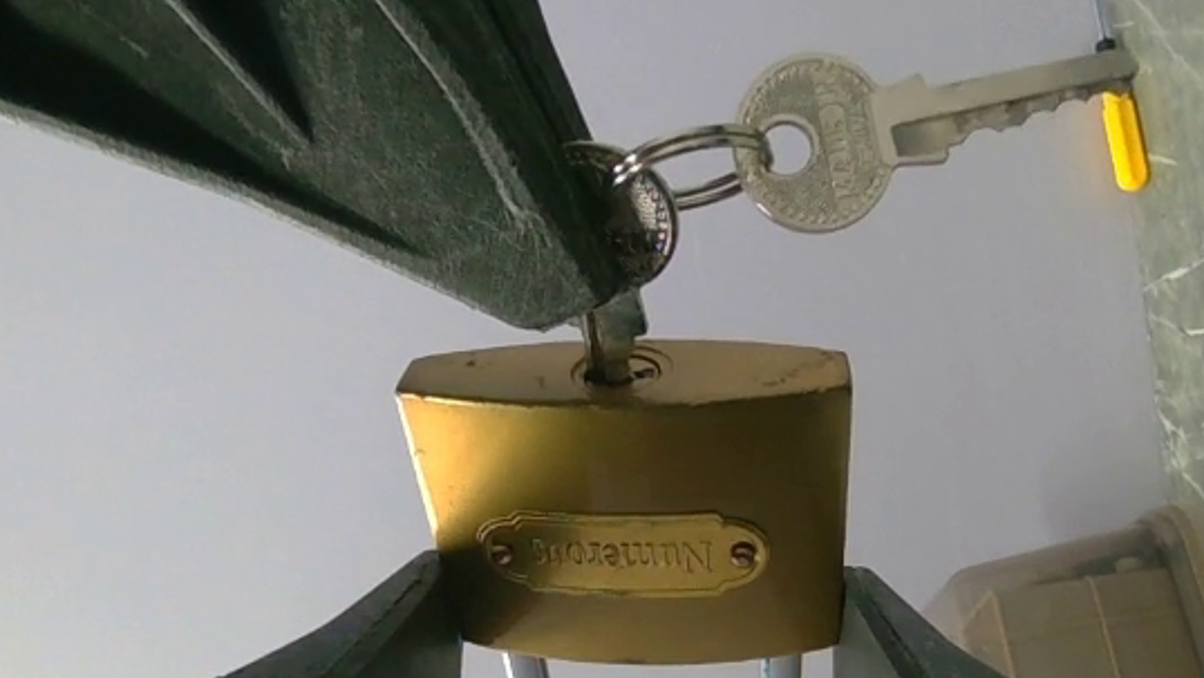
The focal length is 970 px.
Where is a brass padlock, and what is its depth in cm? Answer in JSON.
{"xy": [638, 502], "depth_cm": 12.1}
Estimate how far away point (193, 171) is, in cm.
10.8
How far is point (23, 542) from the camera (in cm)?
62.3
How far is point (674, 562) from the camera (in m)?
0.124
